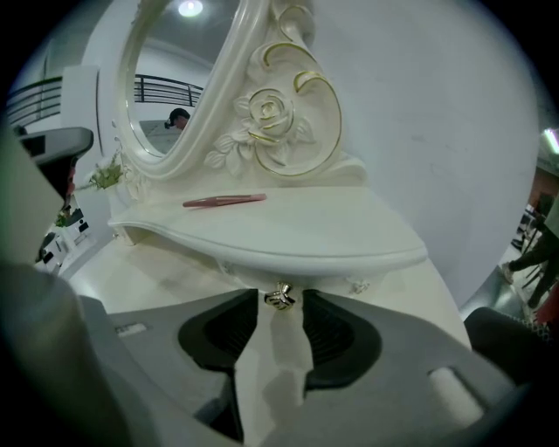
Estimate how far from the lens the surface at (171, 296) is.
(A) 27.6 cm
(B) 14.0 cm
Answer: (B) 14.0 cm
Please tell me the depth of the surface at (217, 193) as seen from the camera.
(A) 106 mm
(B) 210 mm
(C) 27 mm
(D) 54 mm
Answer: (B) 210 mm
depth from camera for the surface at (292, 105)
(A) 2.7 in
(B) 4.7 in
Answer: (B) 4.7 in
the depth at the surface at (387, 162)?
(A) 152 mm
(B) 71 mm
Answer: (A) 152 mm
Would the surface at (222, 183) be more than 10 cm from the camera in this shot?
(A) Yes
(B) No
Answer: (A) Yes
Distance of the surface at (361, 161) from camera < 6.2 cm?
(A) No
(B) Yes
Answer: (A) No
